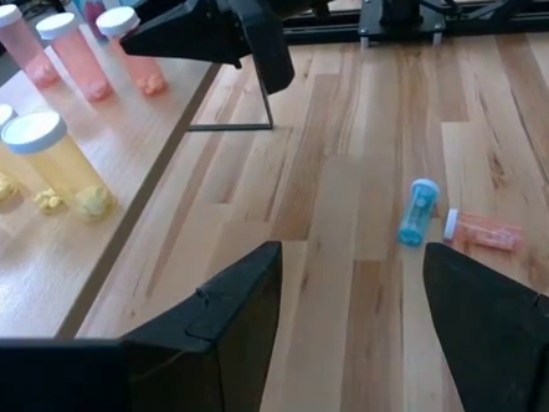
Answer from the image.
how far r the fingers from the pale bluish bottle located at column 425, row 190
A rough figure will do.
0.28 meters
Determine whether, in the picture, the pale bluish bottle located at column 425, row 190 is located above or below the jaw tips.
above
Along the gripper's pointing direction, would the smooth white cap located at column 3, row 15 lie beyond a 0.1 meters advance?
yes
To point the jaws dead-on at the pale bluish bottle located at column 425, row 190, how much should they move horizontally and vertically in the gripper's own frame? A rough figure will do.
right by 0.08 meters, down by 0.07 meters
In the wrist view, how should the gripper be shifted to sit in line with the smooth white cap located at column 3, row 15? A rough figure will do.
left by 0.26 meters, up by 0.08 meters
